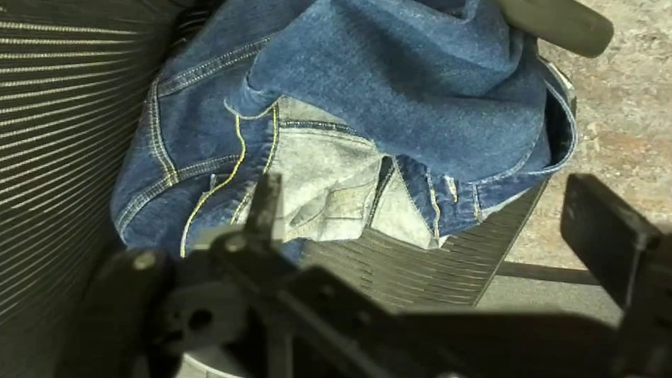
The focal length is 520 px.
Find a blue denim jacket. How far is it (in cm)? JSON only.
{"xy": [357, 82], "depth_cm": 30.5}
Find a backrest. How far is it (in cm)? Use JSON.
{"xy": [20, 15], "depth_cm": 30.1}
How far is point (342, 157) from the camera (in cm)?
42.3
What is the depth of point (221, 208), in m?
0.446
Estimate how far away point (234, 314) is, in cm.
11.5
